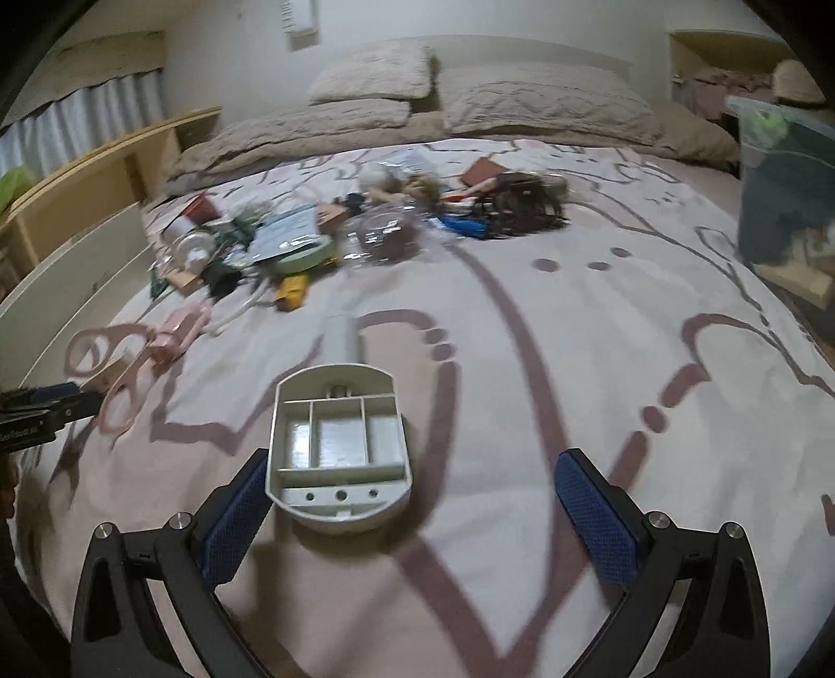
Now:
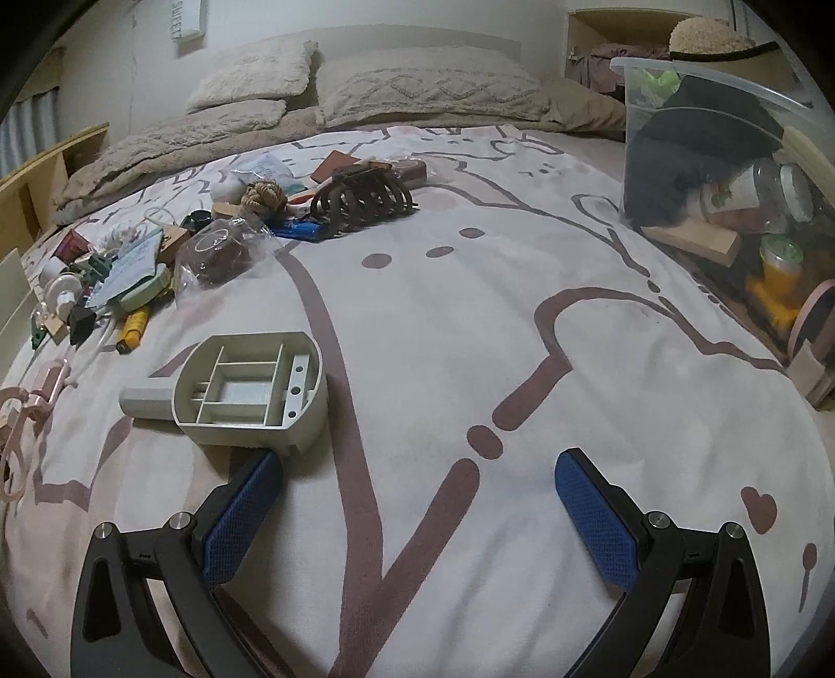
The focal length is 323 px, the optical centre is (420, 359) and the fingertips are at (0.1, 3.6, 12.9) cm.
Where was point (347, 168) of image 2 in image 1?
[508, 175]
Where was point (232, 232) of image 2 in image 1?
[407, 216]
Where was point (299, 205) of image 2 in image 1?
[457, 204]
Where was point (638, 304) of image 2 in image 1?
[754, 334]
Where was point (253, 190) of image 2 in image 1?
[418, 182]
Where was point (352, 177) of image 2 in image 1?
[517, 185]
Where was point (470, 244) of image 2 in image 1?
[622, 262]
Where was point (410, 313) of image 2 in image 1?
[587, 314]
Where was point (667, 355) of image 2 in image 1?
[776, 382]
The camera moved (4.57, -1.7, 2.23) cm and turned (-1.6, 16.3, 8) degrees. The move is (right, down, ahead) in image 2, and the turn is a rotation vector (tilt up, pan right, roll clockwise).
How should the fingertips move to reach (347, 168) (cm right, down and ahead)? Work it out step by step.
Same point in image 1: (508, 175)
Lens distortion: too large to triangulate
Depth: about 24.5 cm
Right of the camera: about -6.4 cm
Down from the camera: about -17.0 cm
Offset = (right, down, depth) - fingertips = (-6.4, -17.0, 24.5) - (0.1, 3.6, 12.9) = (-6.5, -20.6, 11.6) cm
If I closed now, would that point be between the fingertips? no
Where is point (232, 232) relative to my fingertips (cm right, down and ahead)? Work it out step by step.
Same point in image 1: (407, 216)
Lens distortion: too large to triangulate
Depth: about 19.3 cm
Right of the camera: about -13.7 cm
Down from the camera: about -9.3 cm
Offset = (right, down, depth) - fingertips = (-13.7, -9.3, 19.3) - (0.1, 3.6, 12.9) = (-13.8, -12.9, 6.4) cm
If I closed now, would that point be between the fingertips? no
